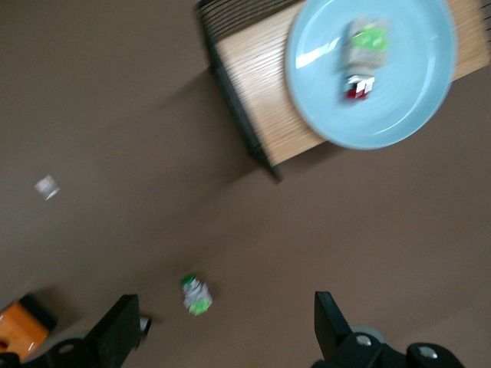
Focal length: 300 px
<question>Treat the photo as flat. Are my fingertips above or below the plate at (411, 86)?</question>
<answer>below</answer>
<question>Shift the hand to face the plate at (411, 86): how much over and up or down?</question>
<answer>right: 203 mm, then up: 165 mm</answer>
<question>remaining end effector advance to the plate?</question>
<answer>199 mm</answer>
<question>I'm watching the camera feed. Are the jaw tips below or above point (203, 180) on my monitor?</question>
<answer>below</answer>
